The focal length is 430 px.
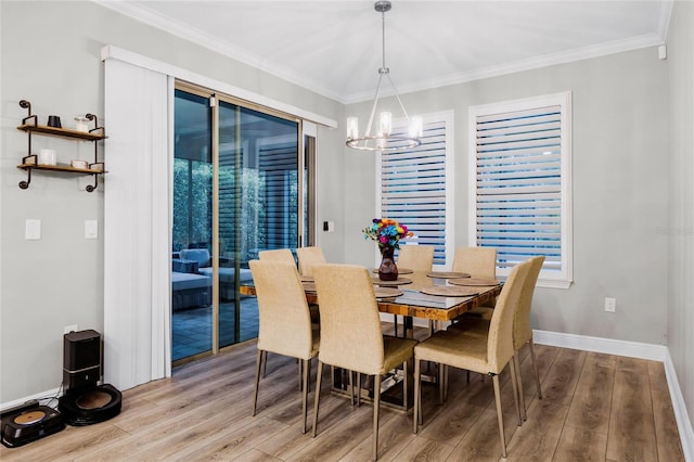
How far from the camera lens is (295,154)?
15.8ft

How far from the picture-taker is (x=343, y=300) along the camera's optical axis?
2287mm

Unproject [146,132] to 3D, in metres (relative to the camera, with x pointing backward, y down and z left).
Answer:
(-3.24, -0.74, 1.50)

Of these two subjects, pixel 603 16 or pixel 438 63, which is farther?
pixel 438 63

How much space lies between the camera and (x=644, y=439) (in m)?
2.35

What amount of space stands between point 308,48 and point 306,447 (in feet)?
10.9

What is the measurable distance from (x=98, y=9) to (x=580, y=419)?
416cm

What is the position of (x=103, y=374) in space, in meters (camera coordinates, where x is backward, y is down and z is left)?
(-2.99, 1.00, 1.69)

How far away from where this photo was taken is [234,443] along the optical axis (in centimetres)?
234

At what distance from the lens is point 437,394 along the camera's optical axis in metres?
2.96

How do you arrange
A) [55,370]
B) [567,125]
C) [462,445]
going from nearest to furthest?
1. [462,445]
2. [55,370]
3. [567,125]

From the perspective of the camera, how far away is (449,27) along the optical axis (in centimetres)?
357

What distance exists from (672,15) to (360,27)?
7.53 feet

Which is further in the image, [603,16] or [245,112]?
[245,112]

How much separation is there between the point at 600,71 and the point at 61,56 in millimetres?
4352

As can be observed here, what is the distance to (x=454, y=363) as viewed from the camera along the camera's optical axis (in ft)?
7.68

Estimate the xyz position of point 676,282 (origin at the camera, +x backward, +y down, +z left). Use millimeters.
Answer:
(-3031, 362, -2315)

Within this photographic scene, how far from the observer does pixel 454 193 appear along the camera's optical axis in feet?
15.4

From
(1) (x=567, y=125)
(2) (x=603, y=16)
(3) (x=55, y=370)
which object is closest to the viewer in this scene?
(3) (x=55, y=370)

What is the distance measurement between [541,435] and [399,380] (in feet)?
3.27

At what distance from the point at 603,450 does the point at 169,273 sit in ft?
10.1

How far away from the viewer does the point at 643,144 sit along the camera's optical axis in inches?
148

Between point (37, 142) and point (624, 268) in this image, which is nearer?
point (37, 142)
